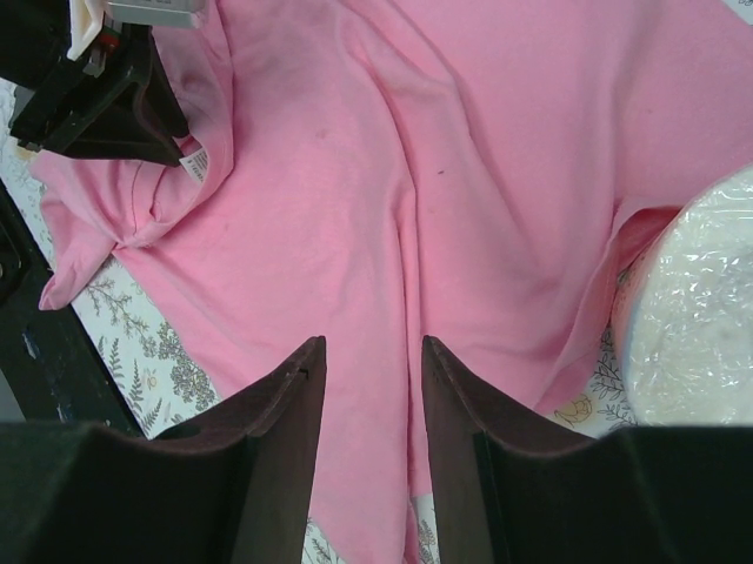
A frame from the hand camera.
Query: If you stood in front of the camera looking at it, would the plastic-wrapped white roll at column 684, row 306 be on your left?
A: no B: yes
Result: B
Query: Suppose the plastic-wrapped white roll at column 684, row 306 gets carried past the small white label at column 194, row 163 to its far side. Would it go right or left across the image?
A: right B: left
Result: B
Query: Which side of the photo, bottom or top, should a crop start from so that the small white label at column 194, row 163 disappears before the plastic-wrapped white roll at column 684, row 306?
A: bottom B: top
Result: B
